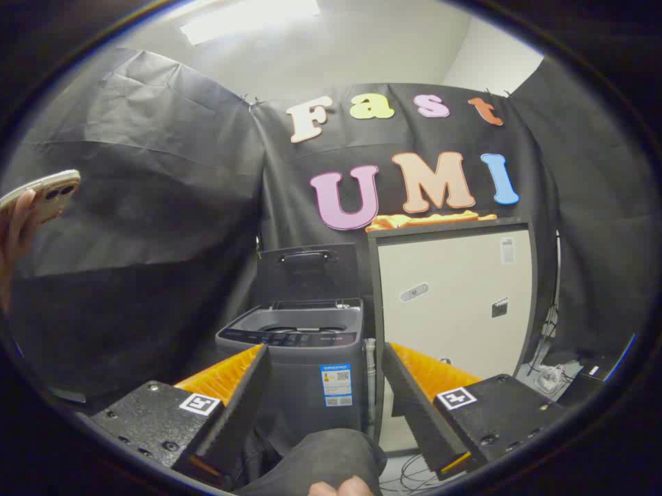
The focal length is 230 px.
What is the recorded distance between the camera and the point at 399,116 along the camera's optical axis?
35.41 inches

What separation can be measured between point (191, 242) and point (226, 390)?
2.075 feet

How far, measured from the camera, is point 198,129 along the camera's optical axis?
0.60 meters

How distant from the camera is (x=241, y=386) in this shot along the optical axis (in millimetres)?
81

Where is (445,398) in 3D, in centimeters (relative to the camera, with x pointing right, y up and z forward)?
(4.5, -6.6, 5.9)

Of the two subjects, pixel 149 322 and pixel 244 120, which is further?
pixel 244 120

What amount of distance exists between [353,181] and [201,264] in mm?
694

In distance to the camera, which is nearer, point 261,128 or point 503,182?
point 503,182

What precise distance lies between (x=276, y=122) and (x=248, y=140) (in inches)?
8.67

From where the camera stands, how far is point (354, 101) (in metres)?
0.95

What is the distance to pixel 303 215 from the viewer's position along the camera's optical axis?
38.59 inches

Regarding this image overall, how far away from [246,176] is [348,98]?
0.73m

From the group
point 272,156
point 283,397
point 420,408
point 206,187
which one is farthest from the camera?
point 272,156

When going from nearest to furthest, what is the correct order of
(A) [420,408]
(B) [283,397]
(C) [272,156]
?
1. (A) [420,408]
2. (B) [283,397]
3. (C) [272,156]

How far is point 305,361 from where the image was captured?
0.41m

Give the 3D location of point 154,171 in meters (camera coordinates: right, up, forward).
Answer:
(-0.471, 0.243, 0.436)

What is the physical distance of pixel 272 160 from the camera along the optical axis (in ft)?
3.12

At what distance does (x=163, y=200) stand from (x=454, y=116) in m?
1.32

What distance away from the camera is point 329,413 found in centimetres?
40.2

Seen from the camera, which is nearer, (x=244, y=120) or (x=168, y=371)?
(x=168, y=371)

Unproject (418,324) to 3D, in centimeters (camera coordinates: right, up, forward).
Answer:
(16.4, -16.4, 37.9)

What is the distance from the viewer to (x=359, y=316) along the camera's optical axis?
579mm

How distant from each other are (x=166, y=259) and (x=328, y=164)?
2.535 feet
